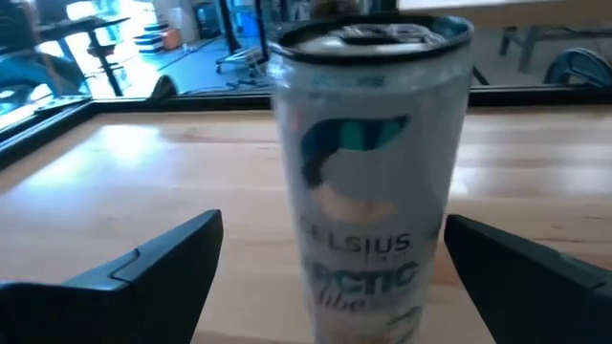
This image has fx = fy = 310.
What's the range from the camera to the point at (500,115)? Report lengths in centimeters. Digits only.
37.7

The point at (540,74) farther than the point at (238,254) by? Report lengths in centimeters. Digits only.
254.2

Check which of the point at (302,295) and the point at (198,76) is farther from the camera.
point at (198,76)

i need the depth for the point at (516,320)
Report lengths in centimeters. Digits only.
7.6

